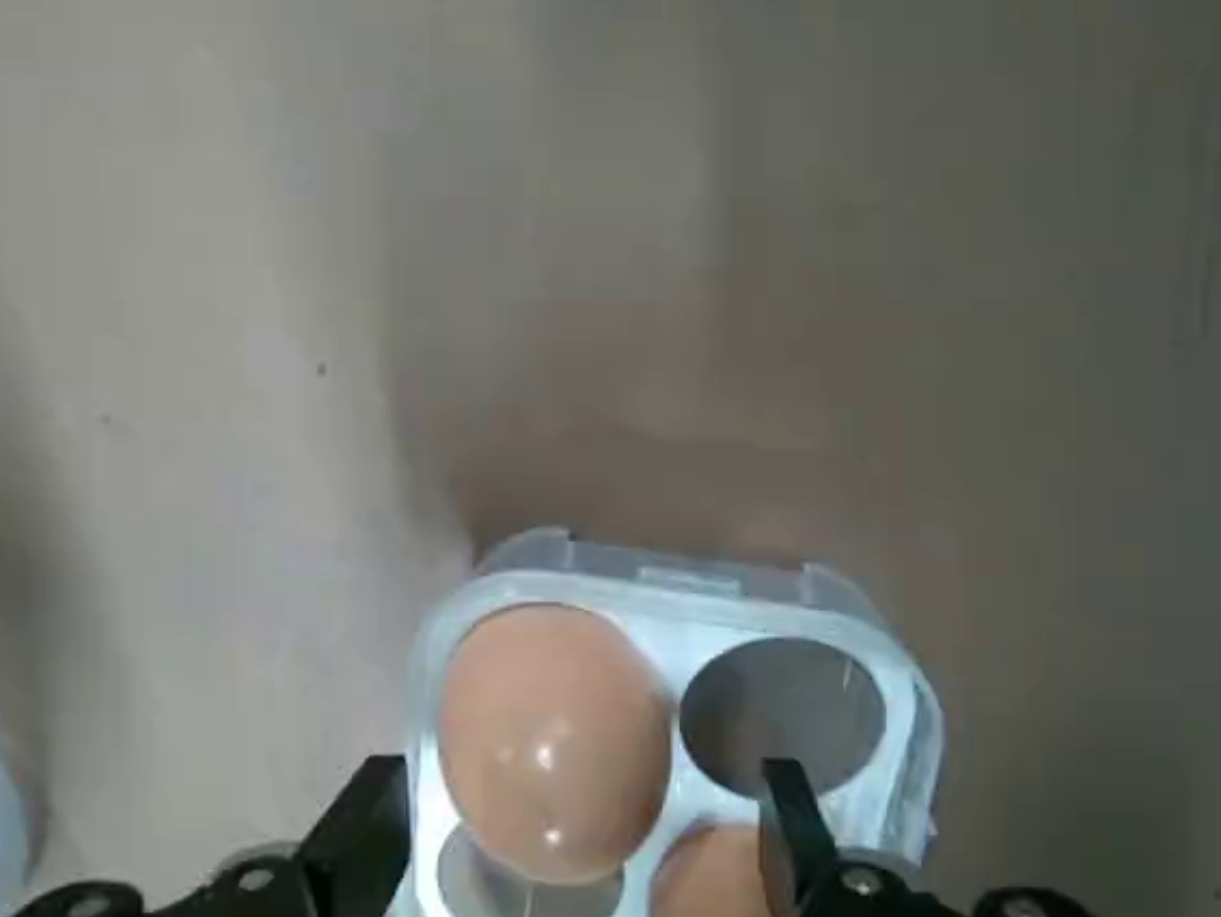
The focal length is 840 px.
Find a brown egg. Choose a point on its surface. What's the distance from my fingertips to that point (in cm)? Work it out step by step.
Where the fingertips would meet: at (587, 790), depth ~ 15.6 cm
Brown egg: at (553, 710), depth ~ 13.5 cm
Forward = object depth - fingertip depth = 13.5 - 15.6 = -2.1 cm
Right of the fingertips ~ -0.4 cm
Down from the fingertips ~ -2.0 cm
Straight-line distance = sqrt(forward**2 + right**2 + down**2) = sqrt((-2.1)**2 + (-0.4)**2 + (-2.0)**2) = 2.9 cm
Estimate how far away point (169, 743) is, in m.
0.212
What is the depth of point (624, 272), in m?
0.171
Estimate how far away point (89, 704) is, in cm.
21.0
